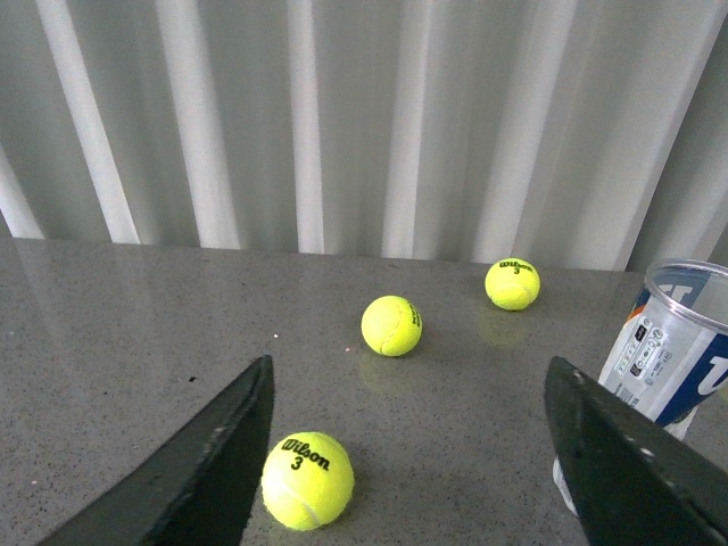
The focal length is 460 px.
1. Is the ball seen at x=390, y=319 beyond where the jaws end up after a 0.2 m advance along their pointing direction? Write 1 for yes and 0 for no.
1
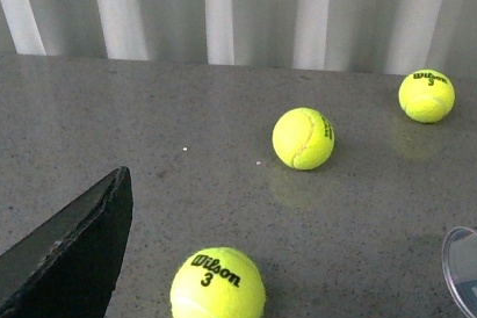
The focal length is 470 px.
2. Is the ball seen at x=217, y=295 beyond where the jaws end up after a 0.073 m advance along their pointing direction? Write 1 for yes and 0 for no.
1
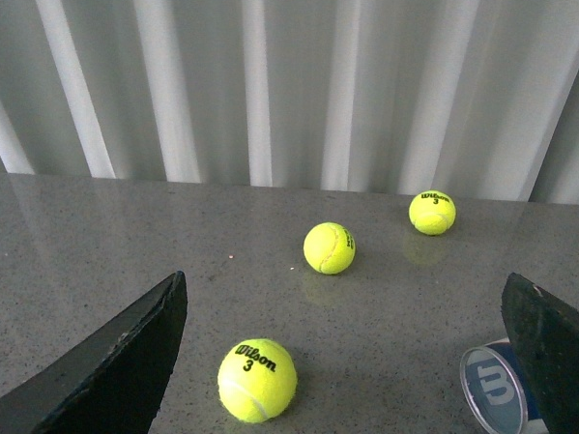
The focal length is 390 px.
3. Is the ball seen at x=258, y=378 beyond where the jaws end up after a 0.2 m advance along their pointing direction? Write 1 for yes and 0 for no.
0
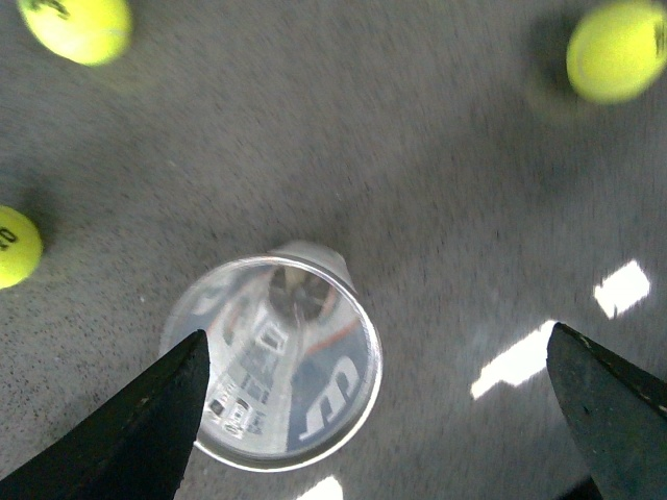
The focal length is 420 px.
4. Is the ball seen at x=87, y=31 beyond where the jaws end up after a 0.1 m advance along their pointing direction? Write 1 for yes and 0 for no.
1
